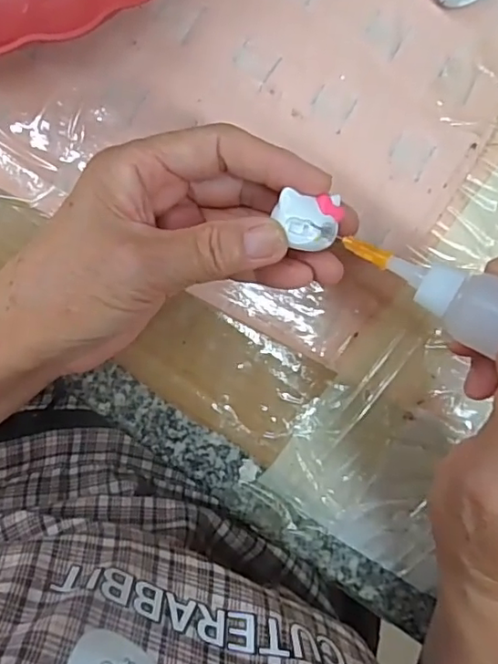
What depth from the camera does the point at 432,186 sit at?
27.3cm

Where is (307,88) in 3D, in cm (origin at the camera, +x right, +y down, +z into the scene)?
(2.8, -11.4, 25.6)

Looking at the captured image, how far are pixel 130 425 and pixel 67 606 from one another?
95 millimetres

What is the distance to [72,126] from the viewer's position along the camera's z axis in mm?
239

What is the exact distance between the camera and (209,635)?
8.36 inches

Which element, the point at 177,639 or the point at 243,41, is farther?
the point at 243,41

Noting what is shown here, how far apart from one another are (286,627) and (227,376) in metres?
0.104

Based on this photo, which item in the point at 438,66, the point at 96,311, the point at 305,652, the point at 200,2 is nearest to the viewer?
the point at 96,311

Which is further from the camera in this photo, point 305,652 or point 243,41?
point 243,41

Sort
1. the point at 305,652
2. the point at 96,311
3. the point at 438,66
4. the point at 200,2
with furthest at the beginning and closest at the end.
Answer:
the point at 438,66
the point at 200,2
the point at 305,652
the point at 96,311

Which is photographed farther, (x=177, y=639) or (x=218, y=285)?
(x=218, y=285)

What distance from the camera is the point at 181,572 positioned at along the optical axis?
0.225 meters

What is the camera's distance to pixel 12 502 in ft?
0.957

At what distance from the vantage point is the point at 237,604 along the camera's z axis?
22.4 cm

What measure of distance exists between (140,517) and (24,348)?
0.128 m

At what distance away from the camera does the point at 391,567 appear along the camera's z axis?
30.5 centimetres

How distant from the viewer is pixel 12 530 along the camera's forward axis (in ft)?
0.789

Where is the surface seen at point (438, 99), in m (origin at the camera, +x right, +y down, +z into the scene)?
(0.090, -0.112, 0.267)

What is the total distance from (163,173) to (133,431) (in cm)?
13.2

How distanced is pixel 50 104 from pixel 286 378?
0.169m

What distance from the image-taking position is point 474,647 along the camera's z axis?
0.819ft

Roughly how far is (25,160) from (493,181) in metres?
0.223

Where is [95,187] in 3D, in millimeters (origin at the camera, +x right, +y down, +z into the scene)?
(-56, -52, 194)
